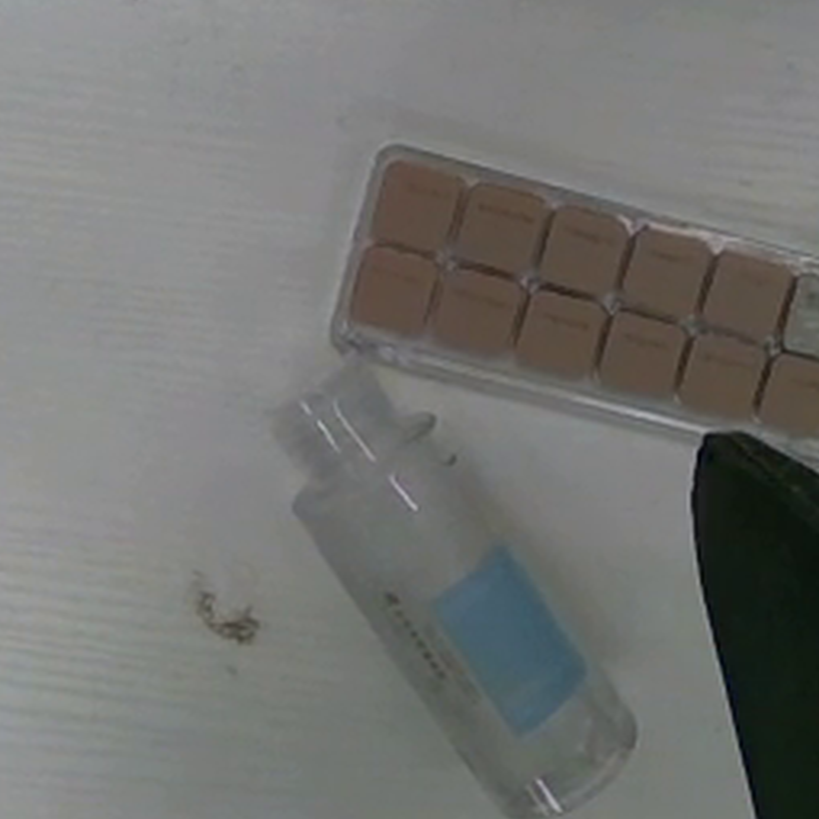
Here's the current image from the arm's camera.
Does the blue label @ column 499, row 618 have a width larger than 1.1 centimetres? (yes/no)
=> yes
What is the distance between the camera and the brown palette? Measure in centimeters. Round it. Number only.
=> 30
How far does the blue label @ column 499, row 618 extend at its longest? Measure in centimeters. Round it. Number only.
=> 4
